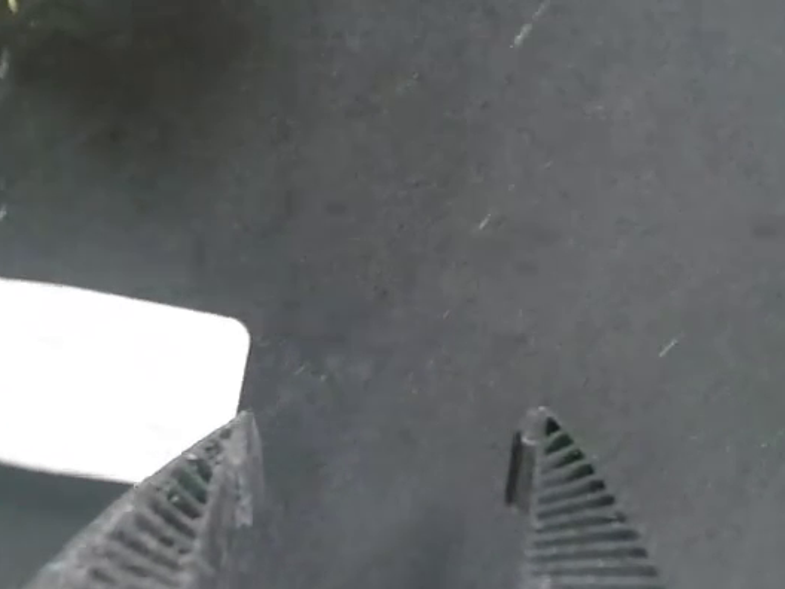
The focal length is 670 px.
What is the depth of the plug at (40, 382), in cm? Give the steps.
Actual span ≈ 3.4 cm
Endpoints: (24, 467), (59, 286)
Apparent span = √((59 - 24)² + (467 - 286)²) = 184 px
Distance from the camera = focal length × actual span / apparent span = 670 × 3.4 / 184 = 12.4 cm
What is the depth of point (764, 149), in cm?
17.4
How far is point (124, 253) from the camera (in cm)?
13.5
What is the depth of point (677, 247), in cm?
16.7
